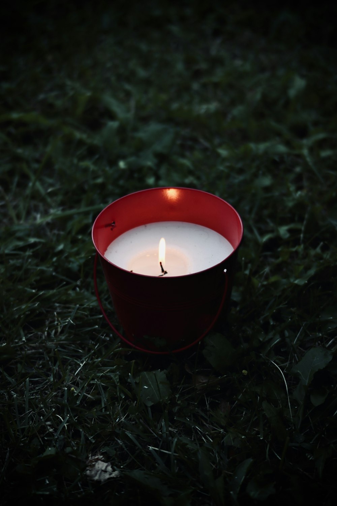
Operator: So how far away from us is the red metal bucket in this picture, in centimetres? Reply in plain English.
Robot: The depth is 49.5 centimetres.
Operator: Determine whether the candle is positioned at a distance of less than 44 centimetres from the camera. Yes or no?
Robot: no
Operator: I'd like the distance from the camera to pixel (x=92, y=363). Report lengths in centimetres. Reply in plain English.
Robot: Looks like 55.1 centimetres.
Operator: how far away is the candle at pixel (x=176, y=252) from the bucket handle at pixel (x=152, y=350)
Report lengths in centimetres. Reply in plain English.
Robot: Estimated: 8.4 centimetres.
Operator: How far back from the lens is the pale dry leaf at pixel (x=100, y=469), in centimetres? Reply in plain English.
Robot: I'd say 48.5 centimetres.
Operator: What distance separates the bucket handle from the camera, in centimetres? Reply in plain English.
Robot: Somewhere near 54.3 centimetres.
